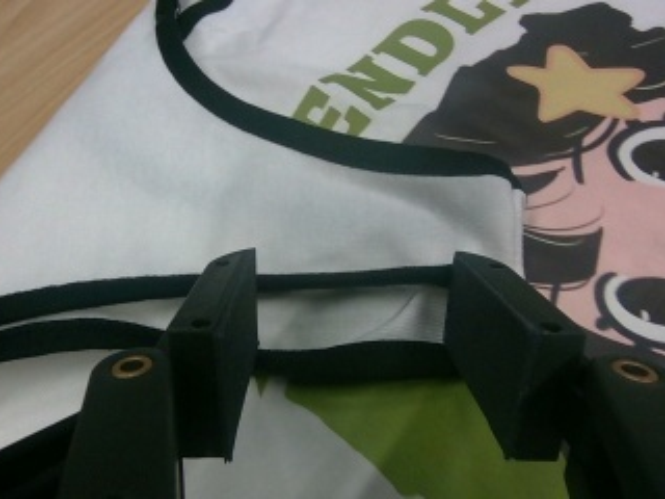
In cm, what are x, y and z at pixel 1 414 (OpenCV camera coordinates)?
(-7.4, 3.7, 9.6)

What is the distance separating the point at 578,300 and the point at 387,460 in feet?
0.19

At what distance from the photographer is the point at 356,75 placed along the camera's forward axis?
0.15 meters

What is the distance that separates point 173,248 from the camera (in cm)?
11.3

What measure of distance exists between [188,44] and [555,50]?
132mm

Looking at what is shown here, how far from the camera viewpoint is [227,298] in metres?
0.08

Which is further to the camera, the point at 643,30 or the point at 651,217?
the point at 643,30

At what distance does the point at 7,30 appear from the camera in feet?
0.67

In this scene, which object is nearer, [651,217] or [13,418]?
[13,418]

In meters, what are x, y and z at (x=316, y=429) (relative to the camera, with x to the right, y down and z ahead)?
(-0.004, 0.041, 0.102)

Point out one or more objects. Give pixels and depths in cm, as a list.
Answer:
- black-trimmed strap (348, 279): 9.9 cm

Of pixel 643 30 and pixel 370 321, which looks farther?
pixel 643 30

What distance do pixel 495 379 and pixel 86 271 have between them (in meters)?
0.10

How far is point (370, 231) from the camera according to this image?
0.10m

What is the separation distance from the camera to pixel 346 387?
0.349 feet

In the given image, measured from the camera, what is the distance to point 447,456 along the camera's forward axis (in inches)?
3.83

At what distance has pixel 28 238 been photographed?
126 mm

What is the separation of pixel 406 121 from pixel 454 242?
0.06 m
